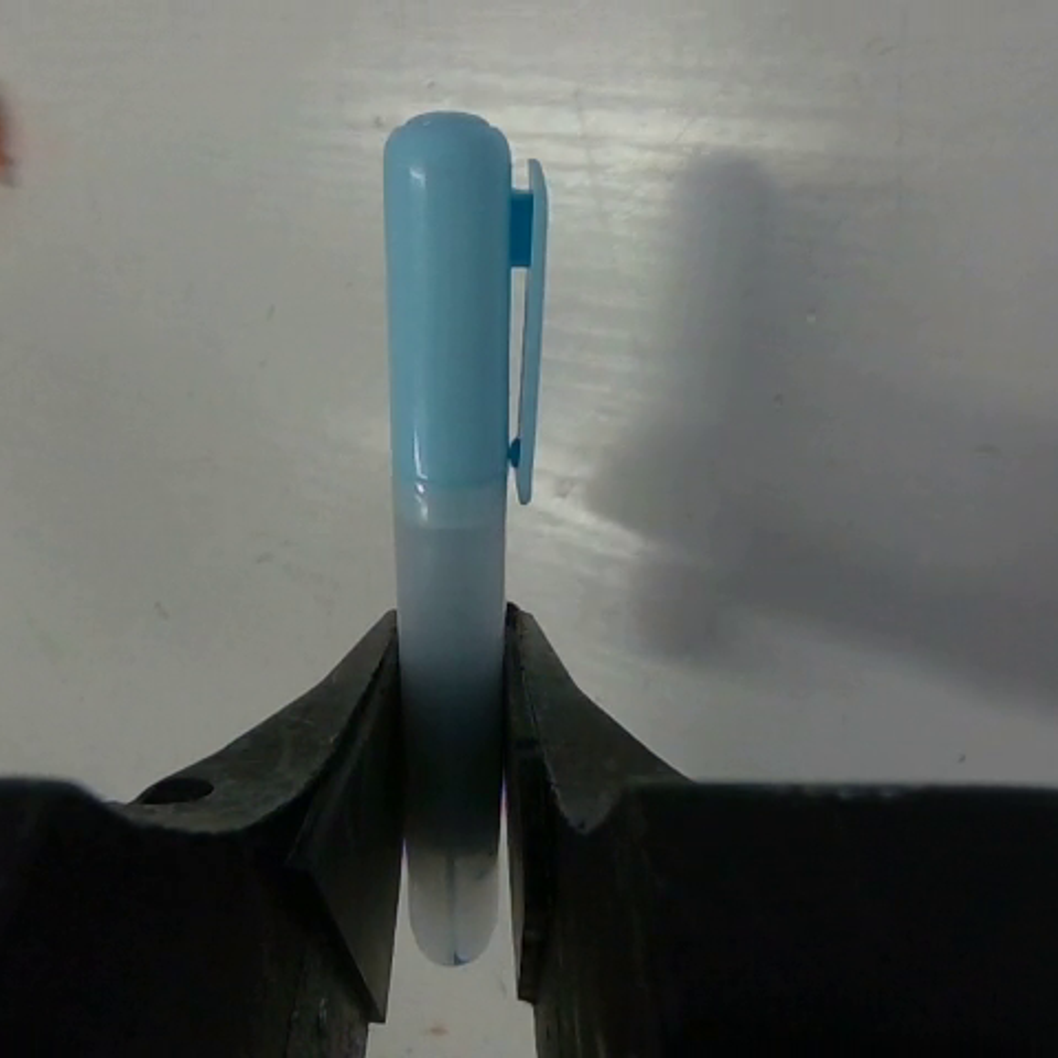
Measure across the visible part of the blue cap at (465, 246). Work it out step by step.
Physical span: about 3.9 cm
Edges: (465, 115), (465, 486)
Apparent span = 486 - 115 = 371 px
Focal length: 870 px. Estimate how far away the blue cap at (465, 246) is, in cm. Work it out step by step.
Depth = focal length * physical span / apparent span = 870 * 3.9 / 371 = 9.1 cm
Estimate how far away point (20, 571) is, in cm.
28.1
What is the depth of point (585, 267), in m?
0.159
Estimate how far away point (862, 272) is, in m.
0.138
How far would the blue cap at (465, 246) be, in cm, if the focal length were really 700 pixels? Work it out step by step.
Depth = focal length * physical span / apparent span = 700 * 3.9 / 371 = 7.4 cm
